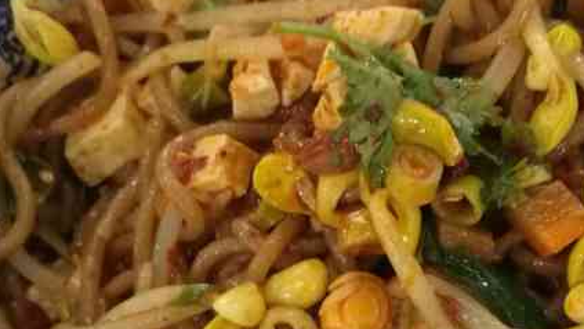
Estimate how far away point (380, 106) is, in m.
0.195
